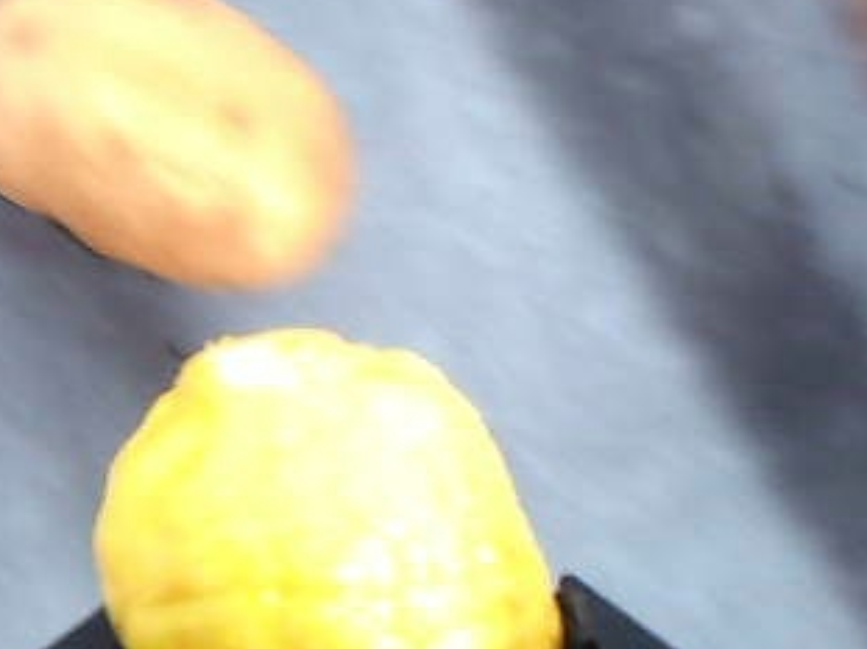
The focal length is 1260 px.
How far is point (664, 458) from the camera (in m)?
0.339
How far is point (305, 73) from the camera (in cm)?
28.3
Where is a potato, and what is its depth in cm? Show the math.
Location: (118, 98)
Endpoints: (85, 240), (220, 3)
Size in pixels = √((220 - 85)² + (240 - 3)²) = 273 px
Real size ≈ 6.1 cm
Depth = focal length · real size / size in pixels = 1260 · 6.1 / 273 = 28.2 cm
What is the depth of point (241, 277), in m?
0.283
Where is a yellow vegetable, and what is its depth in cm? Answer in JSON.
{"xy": [333, 611], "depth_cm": 11.7}
